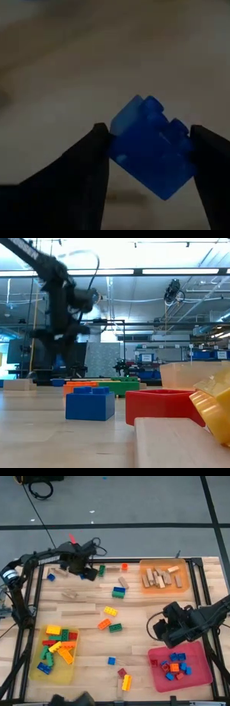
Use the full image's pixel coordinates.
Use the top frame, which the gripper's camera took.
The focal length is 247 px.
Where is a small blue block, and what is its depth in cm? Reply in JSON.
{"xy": [152, 145], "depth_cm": 9.3}
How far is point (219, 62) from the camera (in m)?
0.168
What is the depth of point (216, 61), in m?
0.168
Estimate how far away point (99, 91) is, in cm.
17.6
